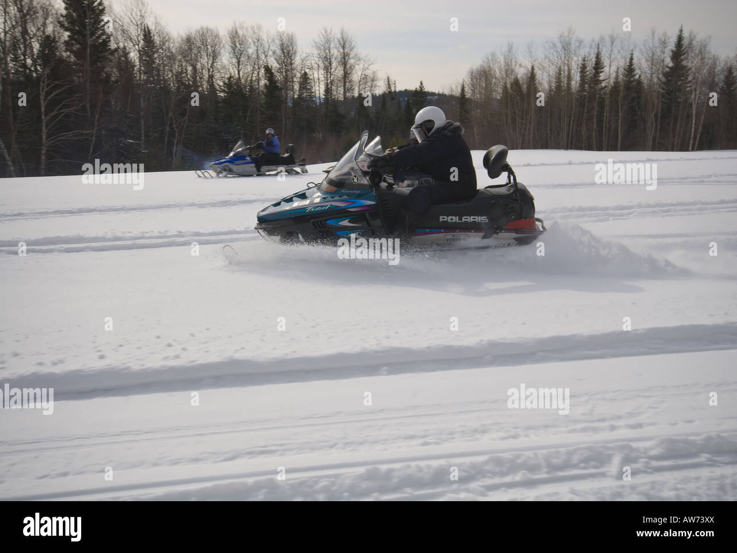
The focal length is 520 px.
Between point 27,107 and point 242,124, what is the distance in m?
14.9

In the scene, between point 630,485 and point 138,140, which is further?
point 138,140

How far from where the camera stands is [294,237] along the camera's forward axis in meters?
5.39

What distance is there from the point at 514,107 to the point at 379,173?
135 ft

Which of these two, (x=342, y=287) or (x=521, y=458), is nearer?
(x=521, y=458)

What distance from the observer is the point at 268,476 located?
2234 millimetres

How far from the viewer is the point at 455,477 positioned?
2.22 m

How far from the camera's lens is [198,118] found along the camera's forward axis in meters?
34.7

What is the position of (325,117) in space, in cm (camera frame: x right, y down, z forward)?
(-345, -1280, 4184)

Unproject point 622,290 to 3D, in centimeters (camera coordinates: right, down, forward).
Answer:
(223, 12, 455)

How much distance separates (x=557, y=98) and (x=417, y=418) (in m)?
44.8

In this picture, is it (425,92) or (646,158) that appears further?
(425,92)

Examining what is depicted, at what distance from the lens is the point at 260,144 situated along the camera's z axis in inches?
590

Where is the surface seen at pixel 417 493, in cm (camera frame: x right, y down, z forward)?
(20, 89, 213)

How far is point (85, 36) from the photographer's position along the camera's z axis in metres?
26.9

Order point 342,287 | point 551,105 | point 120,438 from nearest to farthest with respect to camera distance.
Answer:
point 120,438 → point 342,287 → point 551,105

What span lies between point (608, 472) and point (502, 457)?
445 millimetres

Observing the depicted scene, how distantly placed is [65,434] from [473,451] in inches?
78.9

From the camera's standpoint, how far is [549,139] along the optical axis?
43.9 m

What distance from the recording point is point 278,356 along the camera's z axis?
3270 millimetres

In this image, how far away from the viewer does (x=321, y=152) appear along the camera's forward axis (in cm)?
3513

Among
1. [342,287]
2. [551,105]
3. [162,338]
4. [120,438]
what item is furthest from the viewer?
[551,105]

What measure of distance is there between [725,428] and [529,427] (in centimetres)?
94
